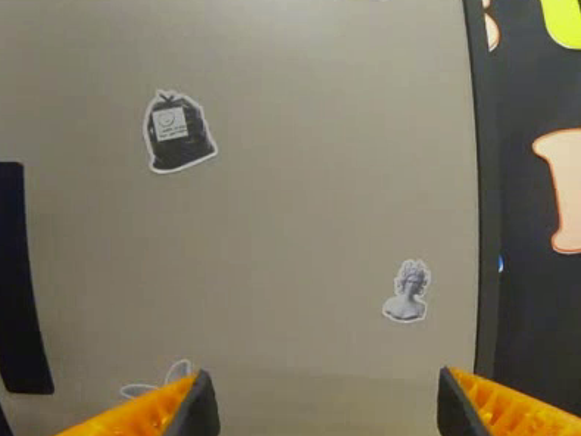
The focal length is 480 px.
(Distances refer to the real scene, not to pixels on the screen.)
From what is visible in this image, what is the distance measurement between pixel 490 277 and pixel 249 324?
0.636 feet

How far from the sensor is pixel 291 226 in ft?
0.92

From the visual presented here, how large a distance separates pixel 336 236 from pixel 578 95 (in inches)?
35.67

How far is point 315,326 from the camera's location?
29.0cm

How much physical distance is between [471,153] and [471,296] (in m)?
0.12

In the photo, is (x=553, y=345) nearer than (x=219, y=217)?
No

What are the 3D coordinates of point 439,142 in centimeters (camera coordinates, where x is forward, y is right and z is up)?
(31.6, 10.5, 6.0)

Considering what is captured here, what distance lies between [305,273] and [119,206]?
11.8 cm

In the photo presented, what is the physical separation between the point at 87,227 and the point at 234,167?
91 millimetres

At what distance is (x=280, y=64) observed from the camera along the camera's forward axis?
26.9 cm

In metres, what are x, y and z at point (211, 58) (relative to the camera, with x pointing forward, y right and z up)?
(0.252, -0.047, 0.103)

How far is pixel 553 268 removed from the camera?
829 mm

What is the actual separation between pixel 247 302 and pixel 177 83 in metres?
0.15

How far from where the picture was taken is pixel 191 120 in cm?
25.1

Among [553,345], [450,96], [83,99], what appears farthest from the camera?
[553,345]

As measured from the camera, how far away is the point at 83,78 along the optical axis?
226 millimetres

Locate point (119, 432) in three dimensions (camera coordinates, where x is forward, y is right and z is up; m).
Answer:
(0.115, -0.049, -0.070)

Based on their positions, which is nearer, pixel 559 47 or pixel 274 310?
pixel 274 310

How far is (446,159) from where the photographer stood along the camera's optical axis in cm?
31.9

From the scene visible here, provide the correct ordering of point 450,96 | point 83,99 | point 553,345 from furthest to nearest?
1. point 553,345
2. point 450,96
3. point 83,99

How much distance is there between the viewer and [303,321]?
286mm

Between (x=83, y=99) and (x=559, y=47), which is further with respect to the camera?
(x=559, y=47)

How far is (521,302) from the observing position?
2.720ft
